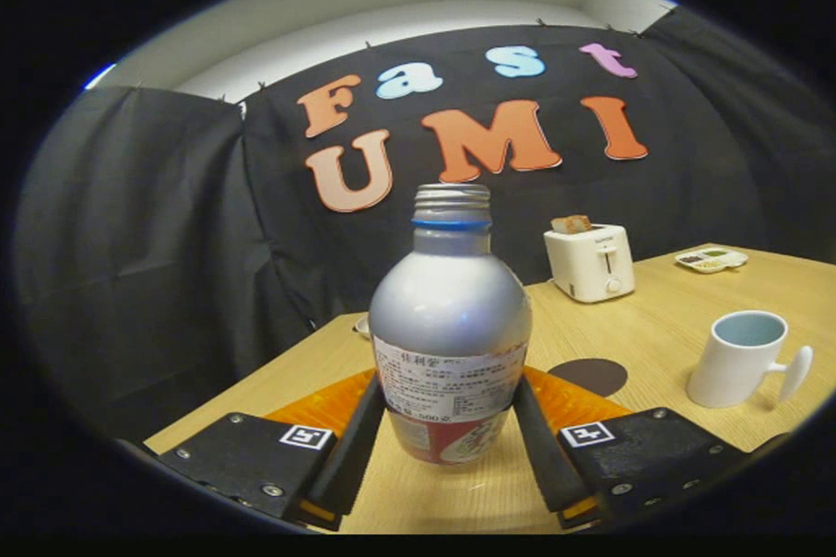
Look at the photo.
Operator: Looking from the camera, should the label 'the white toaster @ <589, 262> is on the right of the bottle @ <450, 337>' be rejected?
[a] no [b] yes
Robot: a
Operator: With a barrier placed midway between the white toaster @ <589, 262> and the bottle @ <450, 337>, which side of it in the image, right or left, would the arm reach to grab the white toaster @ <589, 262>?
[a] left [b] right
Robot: b
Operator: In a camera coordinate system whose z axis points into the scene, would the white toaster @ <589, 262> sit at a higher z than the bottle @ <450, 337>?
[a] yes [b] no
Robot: a
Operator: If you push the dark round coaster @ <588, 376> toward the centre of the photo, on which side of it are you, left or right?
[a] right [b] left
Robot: a
